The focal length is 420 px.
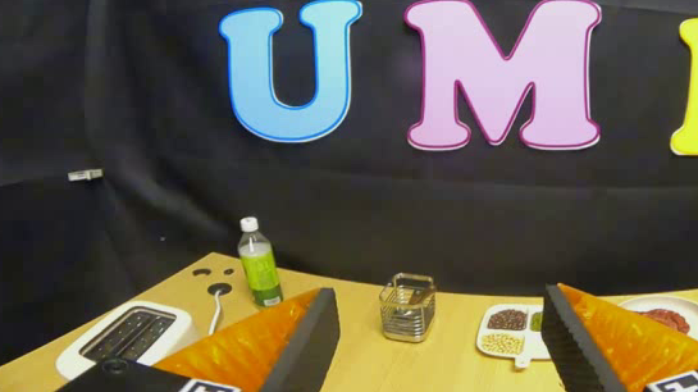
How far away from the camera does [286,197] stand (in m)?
0.931

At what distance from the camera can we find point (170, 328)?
47.9 centimetres

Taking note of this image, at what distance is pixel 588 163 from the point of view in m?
0.685

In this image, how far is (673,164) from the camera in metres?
0.626

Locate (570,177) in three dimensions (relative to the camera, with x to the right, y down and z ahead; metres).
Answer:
(0.409, -0.029, 0.706)

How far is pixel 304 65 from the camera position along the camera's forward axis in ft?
2.679

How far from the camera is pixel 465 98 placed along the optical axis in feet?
2.380

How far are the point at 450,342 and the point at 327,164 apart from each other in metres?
0.463

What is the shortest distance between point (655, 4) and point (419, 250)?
73.6 centimetres

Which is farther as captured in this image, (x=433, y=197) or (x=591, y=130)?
(x=433, y=197)

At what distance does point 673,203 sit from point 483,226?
0.393 metres

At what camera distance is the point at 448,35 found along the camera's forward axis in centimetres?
69.7

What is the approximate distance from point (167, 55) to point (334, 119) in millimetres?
501

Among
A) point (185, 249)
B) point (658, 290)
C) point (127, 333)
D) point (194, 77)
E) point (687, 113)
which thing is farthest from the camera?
point (185, 249)

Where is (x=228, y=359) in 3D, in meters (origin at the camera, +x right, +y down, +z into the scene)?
(-0.037, 0.055, 0.111)

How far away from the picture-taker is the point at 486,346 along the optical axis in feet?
1.996

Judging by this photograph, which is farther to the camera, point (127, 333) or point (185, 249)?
point (185, 249)

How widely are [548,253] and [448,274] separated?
0.213 meters

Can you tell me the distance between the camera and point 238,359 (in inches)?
4.38

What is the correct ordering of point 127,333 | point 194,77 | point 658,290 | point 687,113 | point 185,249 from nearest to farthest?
1. point 127,333
2. point 687,113
3. point 658,290
4. point 194,77
5. point 185,249

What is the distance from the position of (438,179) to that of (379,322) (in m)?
0.330

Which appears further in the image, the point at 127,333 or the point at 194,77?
the point at 194,77

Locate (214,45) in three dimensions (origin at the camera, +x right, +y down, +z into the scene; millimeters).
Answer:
(-327, -374, 880)
